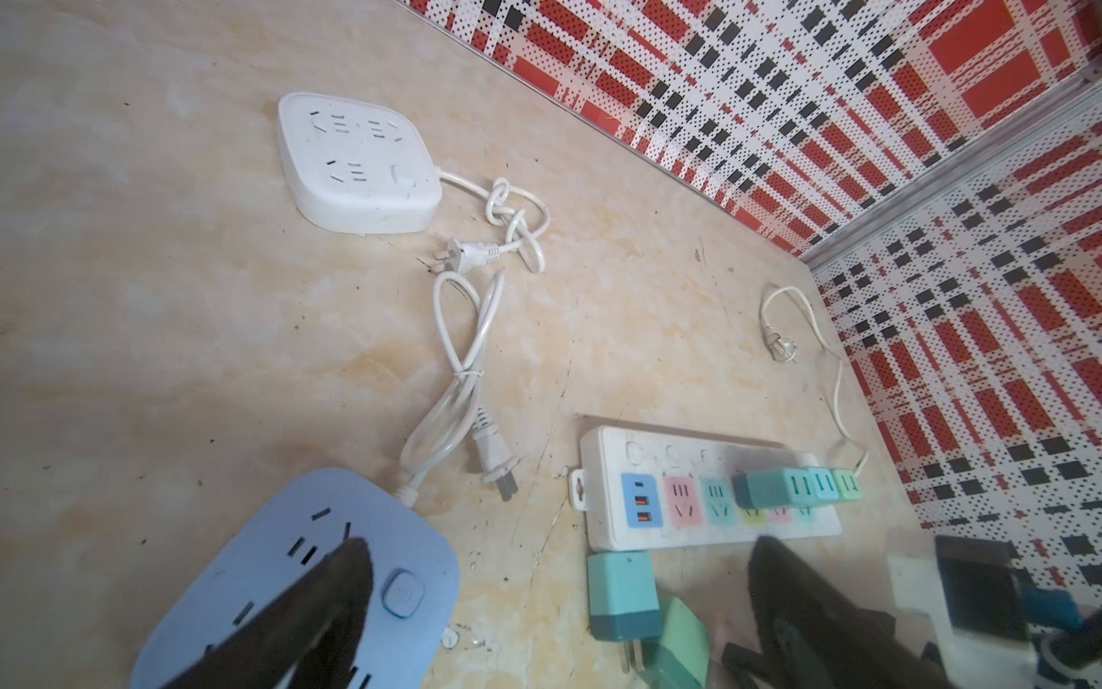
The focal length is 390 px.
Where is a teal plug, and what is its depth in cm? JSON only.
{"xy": [625, 615], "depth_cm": 23.6}
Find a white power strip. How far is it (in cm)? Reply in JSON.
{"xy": [652, 486], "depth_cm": 28.6}
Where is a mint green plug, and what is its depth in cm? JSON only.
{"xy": [675, 654], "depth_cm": 24.1}
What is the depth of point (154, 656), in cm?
13.3
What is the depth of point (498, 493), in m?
0.25
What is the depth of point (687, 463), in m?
0.32
